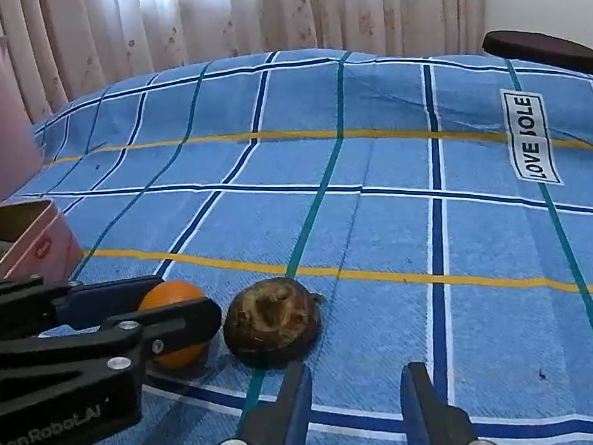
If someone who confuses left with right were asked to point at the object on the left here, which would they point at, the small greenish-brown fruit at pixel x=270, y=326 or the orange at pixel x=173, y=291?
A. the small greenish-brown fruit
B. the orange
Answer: A. the small greenish-brown fruit
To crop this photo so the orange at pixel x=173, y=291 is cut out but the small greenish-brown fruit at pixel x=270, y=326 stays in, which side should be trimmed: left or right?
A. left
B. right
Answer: A. left
